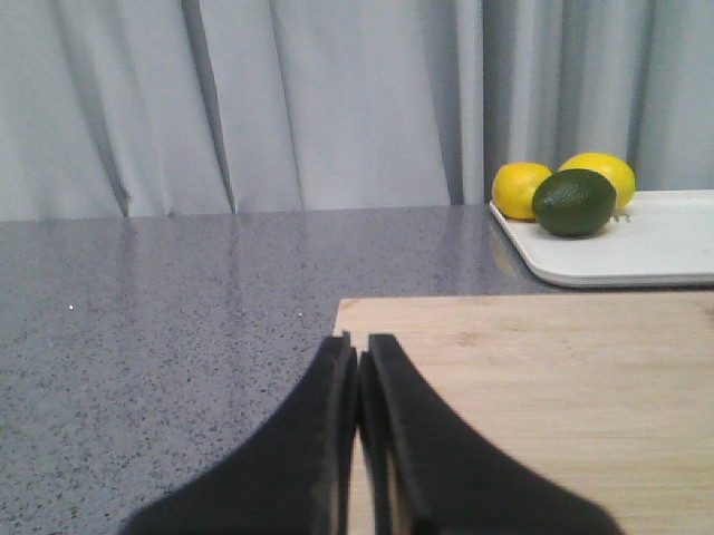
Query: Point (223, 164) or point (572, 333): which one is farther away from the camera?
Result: point (223, 164)
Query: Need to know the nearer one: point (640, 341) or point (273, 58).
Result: point (640, 341)
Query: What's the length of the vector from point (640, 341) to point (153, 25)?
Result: 58.8 cm
